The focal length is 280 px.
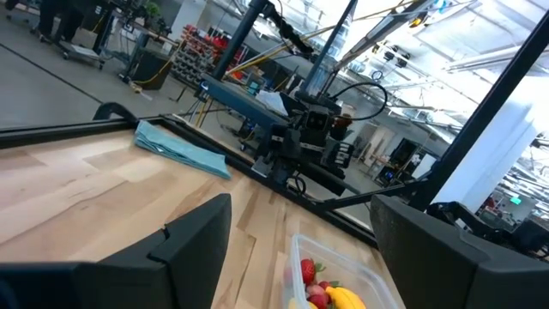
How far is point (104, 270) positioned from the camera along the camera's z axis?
0.039m

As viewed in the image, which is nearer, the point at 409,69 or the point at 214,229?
the point at 214,229

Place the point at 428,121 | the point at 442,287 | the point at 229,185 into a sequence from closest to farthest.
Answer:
the point at 442,287 < the point at 229,185 < the point at 428,121

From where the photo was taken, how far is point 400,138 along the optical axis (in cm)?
392.4

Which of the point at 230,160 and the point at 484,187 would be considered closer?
the point at 230,160

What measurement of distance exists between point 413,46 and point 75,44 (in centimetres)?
430.2

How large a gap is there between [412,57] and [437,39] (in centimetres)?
35.7

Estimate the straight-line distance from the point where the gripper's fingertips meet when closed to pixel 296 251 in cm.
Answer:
26.8

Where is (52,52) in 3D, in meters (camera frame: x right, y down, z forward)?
(-2.205, -1.027, 2.702)

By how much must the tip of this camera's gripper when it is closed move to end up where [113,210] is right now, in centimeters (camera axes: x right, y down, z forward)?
(-18.8, 3.9, 19.2)

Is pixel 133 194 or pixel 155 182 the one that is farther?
pixel 155 182

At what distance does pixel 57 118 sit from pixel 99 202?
2.007 metres

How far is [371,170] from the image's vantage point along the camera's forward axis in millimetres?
3916

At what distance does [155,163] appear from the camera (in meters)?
0.425

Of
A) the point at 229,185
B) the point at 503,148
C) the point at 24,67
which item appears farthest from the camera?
the point at 503,148

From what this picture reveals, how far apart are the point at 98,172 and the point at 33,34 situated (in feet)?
12.040

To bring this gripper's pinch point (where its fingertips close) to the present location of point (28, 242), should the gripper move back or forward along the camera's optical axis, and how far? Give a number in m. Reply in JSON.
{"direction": "forward", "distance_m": 0.117}

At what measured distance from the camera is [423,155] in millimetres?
3740

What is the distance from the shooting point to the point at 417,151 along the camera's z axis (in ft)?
12.311

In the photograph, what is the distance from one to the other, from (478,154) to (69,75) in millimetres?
4282

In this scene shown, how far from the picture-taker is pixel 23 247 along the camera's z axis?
0.727 feet

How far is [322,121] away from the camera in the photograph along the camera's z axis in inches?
21.89

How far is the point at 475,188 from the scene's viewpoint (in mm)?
3133

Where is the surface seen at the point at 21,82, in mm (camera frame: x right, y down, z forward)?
(-1840, -537, 1984)

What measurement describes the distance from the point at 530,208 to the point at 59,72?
16.917 ft

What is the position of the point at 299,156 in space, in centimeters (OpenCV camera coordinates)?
(4.8, -0.1, 58.2)

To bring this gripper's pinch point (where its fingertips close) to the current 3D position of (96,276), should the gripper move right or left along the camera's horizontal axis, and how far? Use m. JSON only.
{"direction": "left", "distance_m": 0.035}
